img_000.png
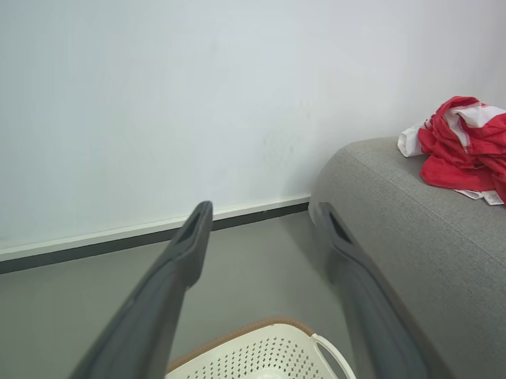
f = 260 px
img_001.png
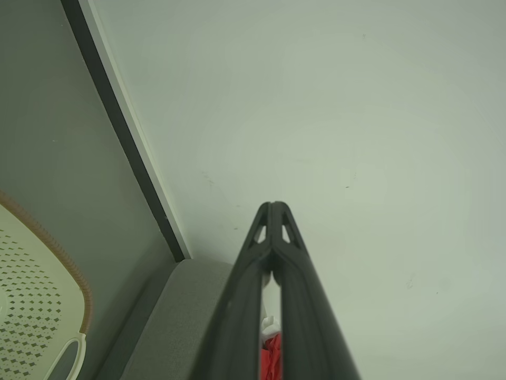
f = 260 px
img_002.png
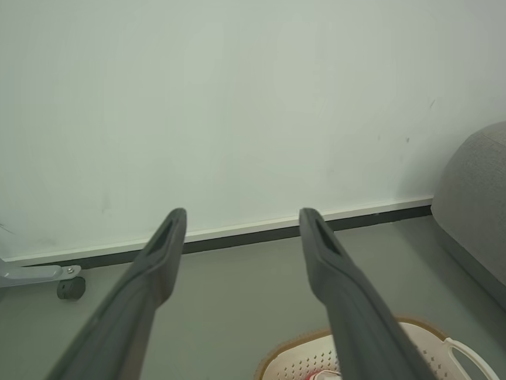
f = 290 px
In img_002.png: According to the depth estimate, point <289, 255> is 75.7 centimeters from the camera.
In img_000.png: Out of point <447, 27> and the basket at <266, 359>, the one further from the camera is point <447, 27>.
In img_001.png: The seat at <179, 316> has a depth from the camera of 62.3 centimeters.
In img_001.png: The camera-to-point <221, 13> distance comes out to 51.0 centimeters.
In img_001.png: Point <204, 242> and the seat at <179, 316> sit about 26.7 centimeters from each other.
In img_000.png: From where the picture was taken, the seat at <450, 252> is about 40.1 centimeters away.
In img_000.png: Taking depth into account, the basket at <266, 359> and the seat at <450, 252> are 38.0 centimeters apart.
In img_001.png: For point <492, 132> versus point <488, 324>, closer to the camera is point <492, 132>.
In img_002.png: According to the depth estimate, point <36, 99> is 53.9 centimeters from the camera.
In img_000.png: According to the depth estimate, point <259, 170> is 71.7 centimeters from the camera.
